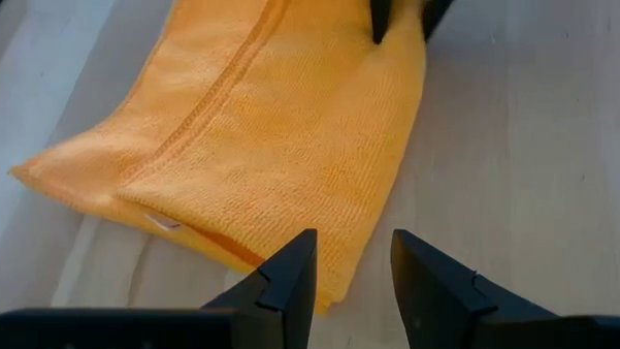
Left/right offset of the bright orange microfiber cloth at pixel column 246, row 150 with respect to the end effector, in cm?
5.7 centimetres to the left
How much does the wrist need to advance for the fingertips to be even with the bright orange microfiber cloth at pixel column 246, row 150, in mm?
roughly 93 millimetres
